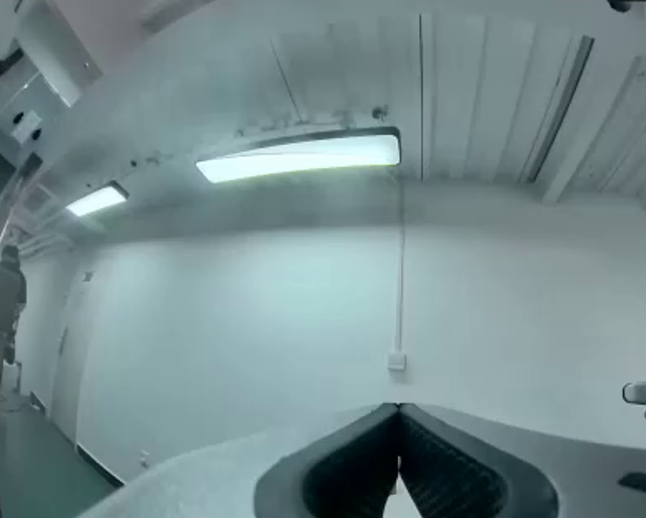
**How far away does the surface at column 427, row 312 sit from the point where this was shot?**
1.28 m

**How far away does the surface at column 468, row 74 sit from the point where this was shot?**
1.02 m

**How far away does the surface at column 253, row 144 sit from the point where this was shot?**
1.39 m

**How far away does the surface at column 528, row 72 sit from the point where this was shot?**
0.87 m

